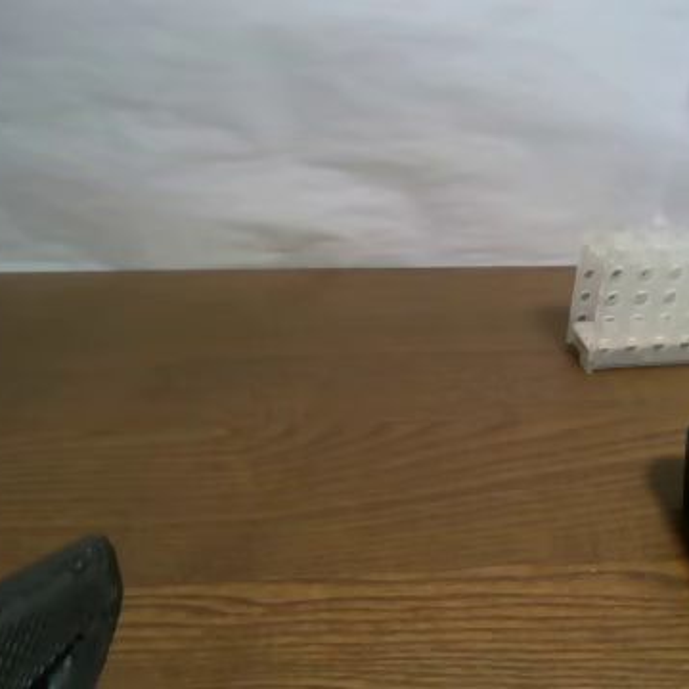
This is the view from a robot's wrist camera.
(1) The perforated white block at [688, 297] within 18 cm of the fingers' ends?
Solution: No
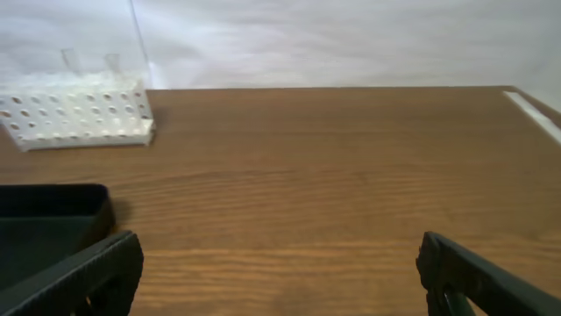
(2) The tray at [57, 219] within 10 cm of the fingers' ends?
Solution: No
